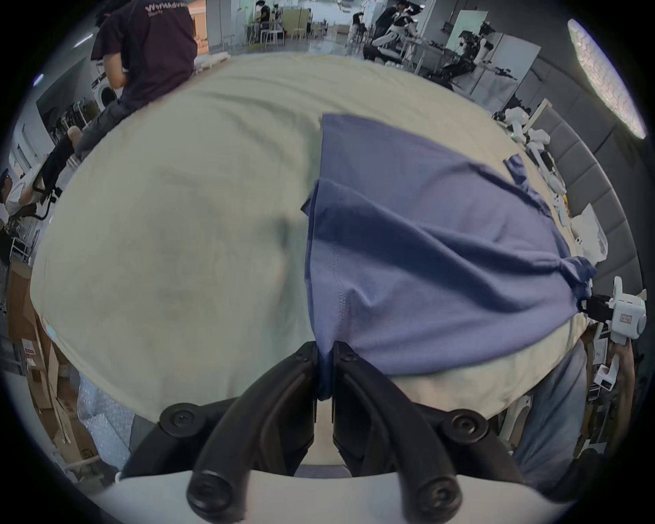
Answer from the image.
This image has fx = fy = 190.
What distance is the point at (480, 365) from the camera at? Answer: About 148 mm from the camera.
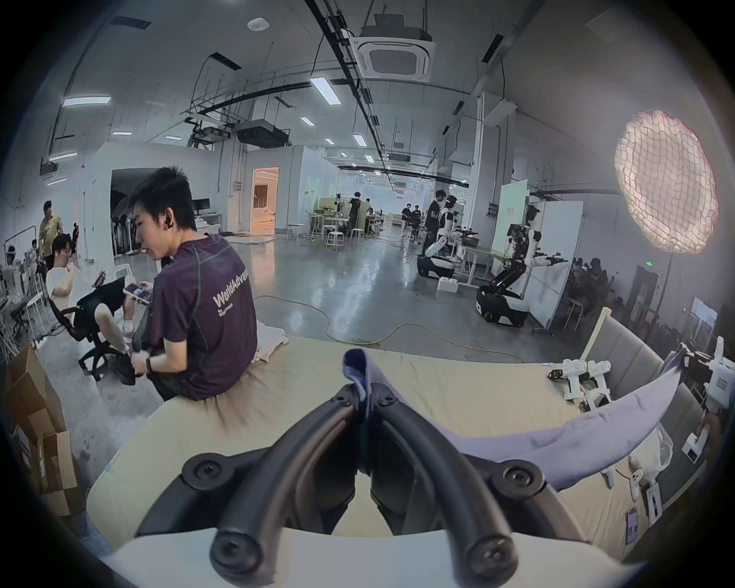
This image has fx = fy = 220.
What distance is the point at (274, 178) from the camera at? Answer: About 6089 mm from the camera.
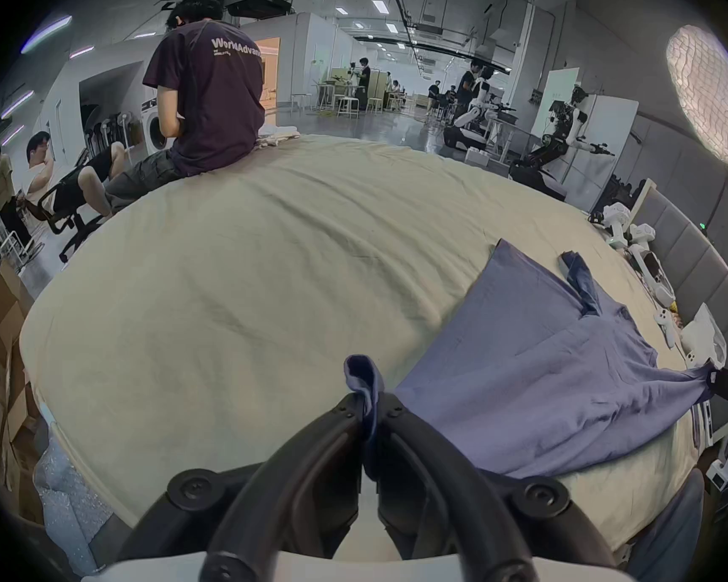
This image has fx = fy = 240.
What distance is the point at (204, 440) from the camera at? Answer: About 150 mm from the camera.
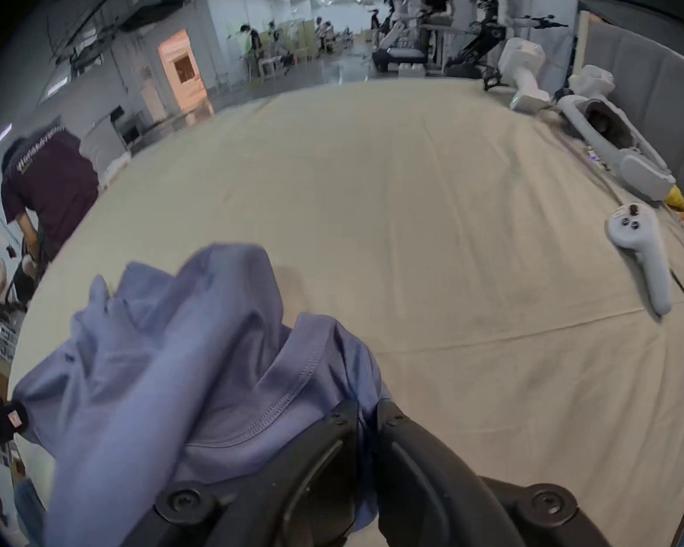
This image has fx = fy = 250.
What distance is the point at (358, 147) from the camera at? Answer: About 298 mm from the camera.
